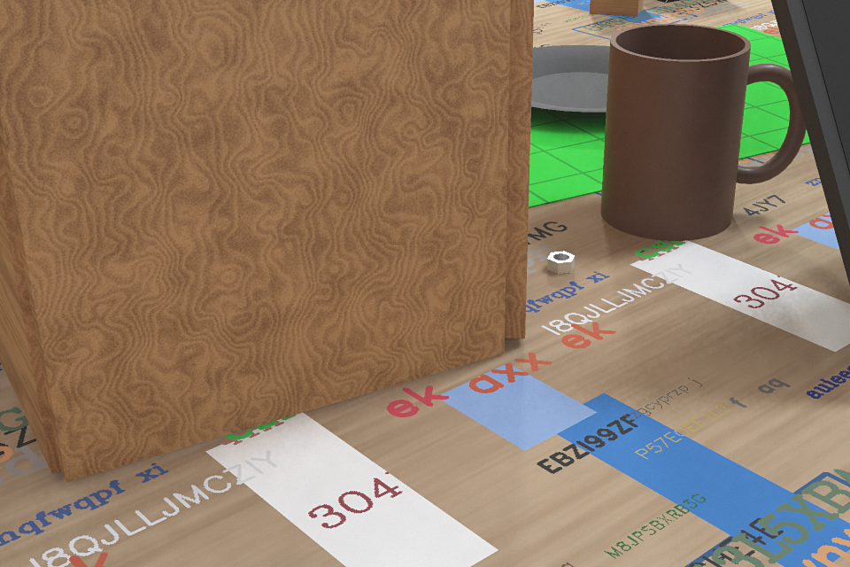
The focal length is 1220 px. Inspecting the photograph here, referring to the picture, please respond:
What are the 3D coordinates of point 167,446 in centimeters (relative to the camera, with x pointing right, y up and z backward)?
(-10.4, -6.6, -49.3)

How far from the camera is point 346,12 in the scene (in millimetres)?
456

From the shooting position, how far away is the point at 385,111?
48.1cm

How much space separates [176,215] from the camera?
45.5cm

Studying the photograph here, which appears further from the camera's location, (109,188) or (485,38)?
(485,38)

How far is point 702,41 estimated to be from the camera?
688 millimetres

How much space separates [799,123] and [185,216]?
1.224 ft

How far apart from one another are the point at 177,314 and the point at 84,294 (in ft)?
0.125

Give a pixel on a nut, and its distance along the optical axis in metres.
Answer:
(560, 262), 0.634 metres

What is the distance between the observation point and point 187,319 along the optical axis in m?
0.475

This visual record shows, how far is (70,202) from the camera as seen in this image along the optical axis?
433 mm

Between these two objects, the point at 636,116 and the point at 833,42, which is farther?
the point at 636,116

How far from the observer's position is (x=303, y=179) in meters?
0.475

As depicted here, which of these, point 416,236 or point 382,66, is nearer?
point 382,66

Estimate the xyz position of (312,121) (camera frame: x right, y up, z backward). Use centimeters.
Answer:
(-4.3, 6.2, -46.7)

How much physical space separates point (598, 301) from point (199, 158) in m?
0.239

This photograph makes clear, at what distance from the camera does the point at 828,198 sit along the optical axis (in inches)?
20.53

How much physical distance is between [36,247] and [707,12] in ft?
2.686
